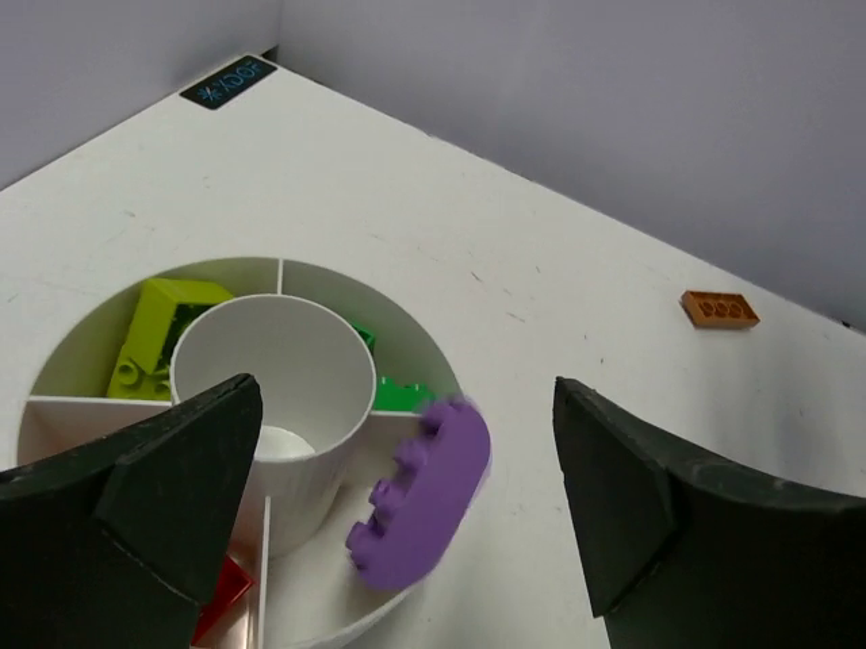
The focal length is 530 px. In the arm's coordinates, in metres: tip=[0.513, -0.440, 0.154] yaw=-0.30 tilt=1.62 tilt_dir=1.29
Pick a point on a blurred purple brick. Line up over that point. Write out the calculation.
Blurred purple brick: at (420, 494)
Spot straight below the gripper: (331, 553)
Offset right in the picture ≈ 0.016 m
Offset up in the picture ≈ -0.012 m (measured parallel to the ground, though from here the point appears above the landing spot)
Picture right, in the arm's axes = (cos(yaw), sin(yaw)) = (cos(-0.30), sin(-0.30)) = (0.955, -0.296)
Picture up, in the arm's axes = (-sin(yaw), cos(yaw)) = (0.296, 0.955)
Move = offset right · picture right + offset up · picture up = 0.016 · (0.955, -0.296) + (-0.012) · (0.296, 0.955) = (0.012, -0.016) m
New position = tip + move = (0.513, -0.440) + (0.012, -0.016) = (0.525, -0.456) m
Length of the move = √(0.012² + (-0.016)²) = 0.02000 m
Lined up already (within 0.02 m)? 0.02000 ≥ 0.02, so no
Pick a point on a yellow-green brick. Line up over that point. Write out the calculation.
Yellow-green brick: at (156, 331)
Spot straight below the gripper: (331, 553)
Offset right in the picture ≈ -0.085 m
Offset up in the picture ≈ 0.044 m
Picture right, in the arm's axes = (cos(yaw), sin(yaw)) = (cos(-0.30), sin(-0.30)) = (0.955, -0.296)
Picture up, in the arm's axes = (-sin(yaw), cos(yaw)) = (0.296, 0.955)
Move = offset right · picture right + offset up · picture up = -0.085 · (0.955, -0.296) + 0.044 · (0.296, 0.955) = (-0.068, 0.067) m
New position = tip + move = (0.513, -0.440) + (-0.068, 0.067) = (0.445, -0.373) m
Length of the move = √((-0.068)² + 0.067²) = 0.095 m
Lined up already (within 0.02 m)? 0.095 ≥ 0.02, so no
